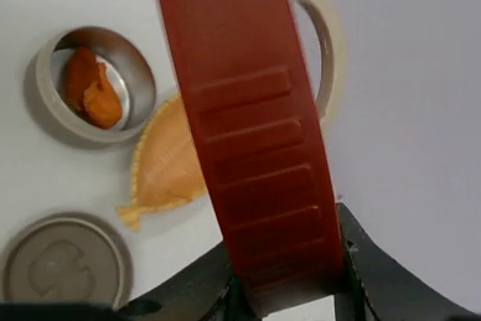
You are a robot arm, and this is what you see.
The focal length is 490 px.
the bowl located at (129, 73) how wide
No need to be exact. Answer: 0.12 m
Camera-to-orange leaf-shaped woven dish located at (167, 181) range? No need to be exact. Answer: 0.51 m
